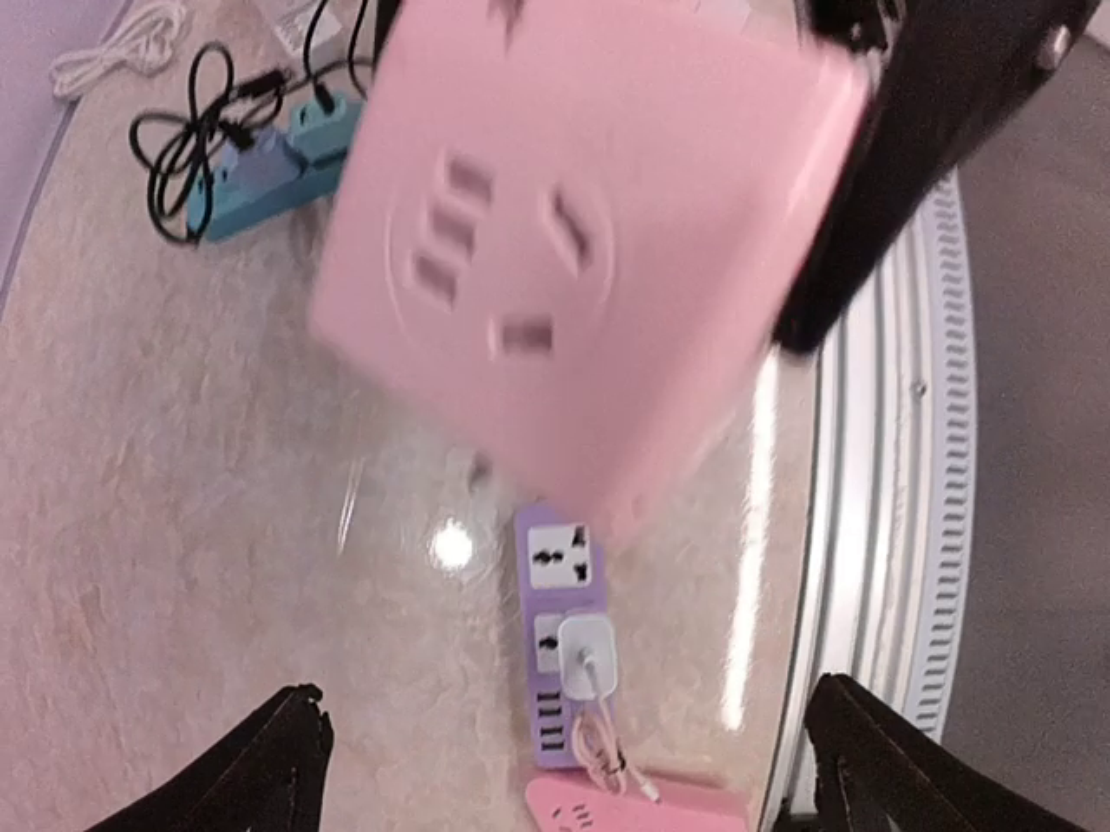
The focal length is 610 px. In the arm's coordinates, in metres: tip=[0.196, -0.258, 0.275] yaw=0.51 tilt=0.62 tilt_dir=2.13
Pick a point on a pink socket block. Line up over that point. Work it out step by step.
Pink socket block: pixel (587, 186)
Spot straight below the gripper: (578, 577)
Error right in the picture ~ 0.006 m
Error up in the picture ~ 0.064 m
Picture right, in the arm's axes = (cos(yaw), sin(yaw)) = (cos(0.51), sin(0.51)) = (0.873, 0.488)
Picture up, in the arm's axes = (-sin(yaw), cos(yaw)) = (-0.488, 0.873)
Move = error right * picture right + error up * picture up = 0.006 * (0.873, 0.488) + 0.064 * (-0.488, 0.873) = (-0.026, 0.059) m
Goal = tip + move = (0.196, -0.258) + (-0.026, 0.059) = (0.170, -0.199) m
Distance to move = sqrt((-0.026)**2 + 0.059**2) = 0.064 m
Lined up to begin with (within 0.02 m)? 0.064 >= 0.02, so no
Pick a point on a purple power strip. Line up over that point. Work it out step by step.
Purple power strip: pixel (561, 564)
Spot straight below the gripper: (578, 577)
Error right in the picture ~ -0.009 m
Error up in the picture ~ 0.008 m
Picture right, in the arm's axes = (cos(yaw), sin(yaw)) = (cos(0.51), sin(0.51)) = (0.873, 0.488)
Picture up, in the arm's axes = (-sin(yaw), cos(yaw)) = (-0.488, 0.873)
Move = error right * picture right + error up * picture up = -0.009 * (0.873, 0.488) + 0.008 * (-0.488, 0.873) = (-0.012, 0.003) m
Goal = tip + move = (0.196, -0.258) + (-0.012, 0.003) = (0.184, -0.255) m
Distance to move = sqrt((-0.012)**2 + 0.003**2) = 0.012 m
Lined up to begin with (within 0.02 m)? 0.012 < 0.02, so yes
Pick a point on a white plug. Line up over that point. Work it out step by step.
White plug: pixel (587, 640)
Spot straight below the gripper: (578, 577)
Error right in the picture ~ 0.004 m
Error up in the picture ~ -0.027 m
Picture right, in the arm's axes = (cos(yaw), sin(yaw)) = (cos(0.51), sin(0.51)) = (0.873, 0.488)
Picture up, in the arm's axes = (-sin(yaw), cos(yaw)) = (-0.488, 0.873)
Move = error right * picture right + error up * picture up = 0.004 * (0.873, 0.488) + (-0.027) * (-0.488, 0.873) = (0.017, -0.022) m
Goal = tip + move = (0.196, -0.258) + (0.017, -0.022) = (0.213, -0.280) m
Distance to move = sqrt(0.017**2 + (-0.022)**2) = 0.028 m
Lined up to begin with (within 0.02 m)? 0.028 >= 0.02, so no
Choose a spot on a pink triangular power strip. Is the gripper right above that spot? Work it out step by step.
Pink triangular power strip: pixel (564, 801)
Spot straight below the gripper: (578, 577)
Error right in the picture ~ -0.011 m
Error up in the picture ~ -0.138 m
Picture right, in the arm's axes = (cos(yaw), sin(yaw)) = (cos(0.51), sin(0.51)) = (0.873, 0.488)
Picture up, in the arm's axes = (-sin(yaw), cos(yaw)) = (-0.488, 0.873)
Move = error right * picture right + error up * picture up = -0.011 * (0.873, 0.488) + (-0.138) * (-0.488, 0.873) = (0.058, -0.126) m
Goal = tip + move = (0.196, -0.258) + (0.058, -0.126) = (0.254, -0.384) m
Distance to move = sqrt(0.058**2 + (-0.126)**2) = 0.139 m
Lined up (within 0.02 m)? 0.139 >= 0.02, so no
